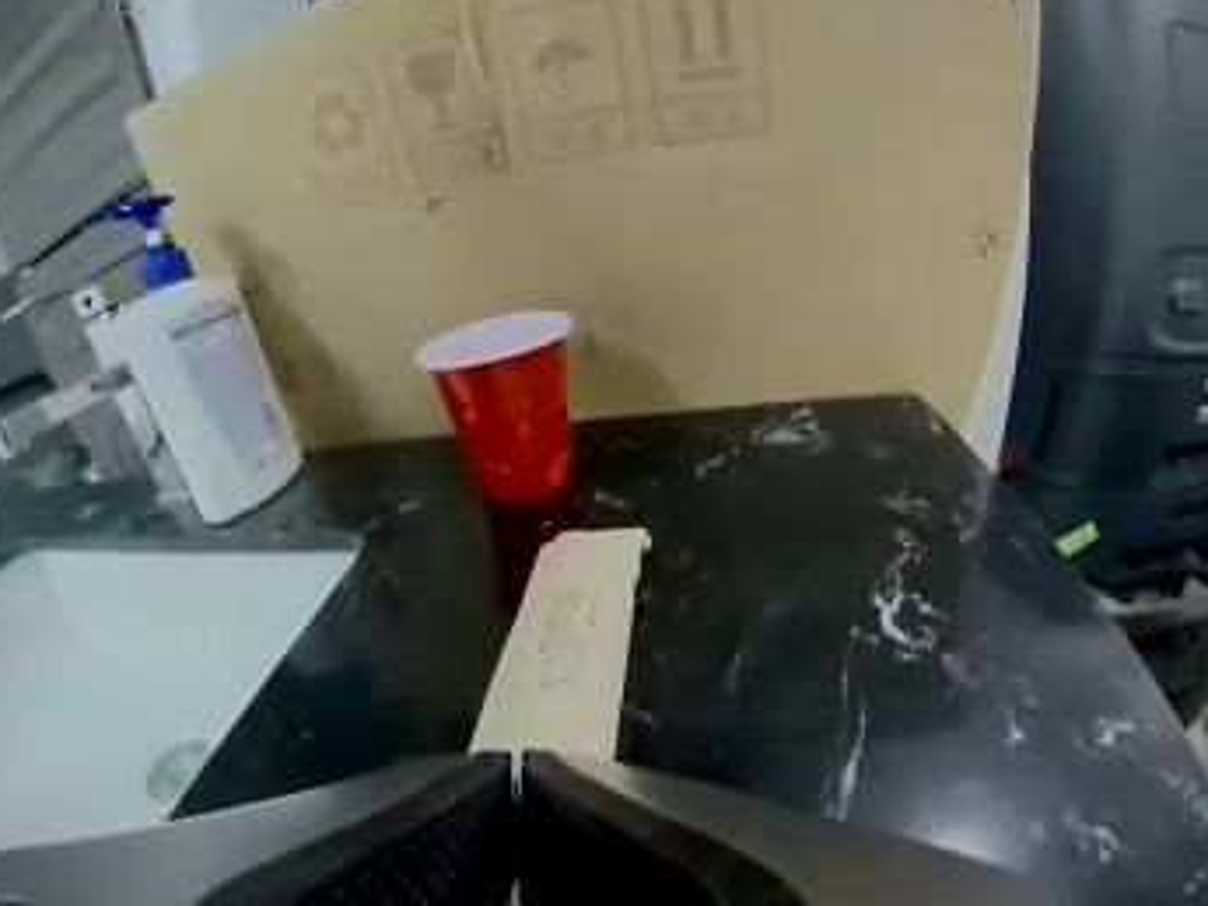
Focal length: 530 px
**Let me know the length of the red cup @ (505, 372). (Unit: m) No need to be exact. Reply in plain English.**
The overall length of the red cup @ (505, 372) works out to 0.09 m.

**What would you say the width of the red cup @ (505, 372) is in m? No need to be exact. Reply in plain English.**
The red cup @ (505, 372) is approximately 0.06 m in width.

